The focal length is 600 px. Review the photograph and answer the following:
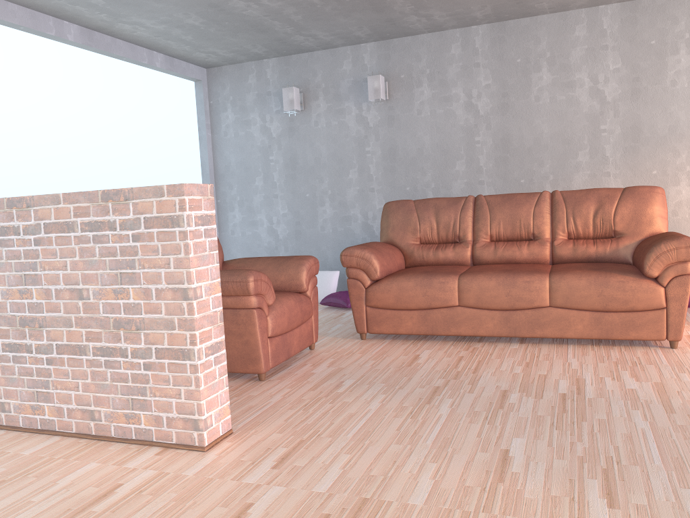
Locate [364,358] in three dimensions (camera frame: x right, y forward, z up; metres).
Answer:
(0.12, 3.67, -0.61)

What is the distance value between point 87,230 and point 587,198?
11.0 feet

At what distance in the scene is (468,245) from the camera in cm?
445

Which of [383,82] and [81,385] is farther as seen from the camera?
[383,82]

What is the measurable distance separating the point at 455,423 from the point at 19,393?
6.39ft

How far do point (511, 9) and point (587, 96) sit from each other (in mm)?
983

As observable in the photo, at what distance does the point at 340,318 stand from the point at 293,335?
1.45m

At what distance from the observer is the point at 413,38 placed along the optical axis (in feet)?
18.2

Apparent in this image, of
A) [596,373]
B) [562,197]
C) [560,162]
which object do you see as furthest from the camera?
[560,162]

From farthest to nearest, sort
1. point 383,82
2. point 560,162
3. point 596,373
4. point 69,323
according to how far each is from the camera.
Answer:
point 383,82
point 560,162
point 596,373
point 69,323

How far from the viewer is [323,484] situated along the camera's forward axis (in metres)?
2.03

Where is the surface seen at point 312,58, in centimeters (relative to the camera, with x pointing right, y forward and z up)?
(-32, 591, 198)

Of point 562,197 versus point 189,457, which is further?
point 562,197

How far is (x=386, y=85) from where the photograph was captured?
223 inches

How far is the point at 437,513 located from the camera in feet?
5.90

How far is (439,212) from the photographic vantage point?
461 cm

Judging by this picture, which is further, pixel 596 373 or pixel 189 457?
pixel 596 373

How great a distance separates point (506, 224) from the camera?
4.40 metres

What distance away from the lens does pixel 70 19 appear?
4552 millimetres

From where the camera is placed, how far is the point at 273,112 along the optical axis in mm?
6117

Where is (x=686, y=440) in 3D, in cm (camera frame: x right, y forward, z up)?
(127, 221, -67)

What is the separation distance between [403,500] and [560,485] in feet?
1.68

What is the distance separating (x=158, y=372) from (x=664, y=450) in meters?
1.93
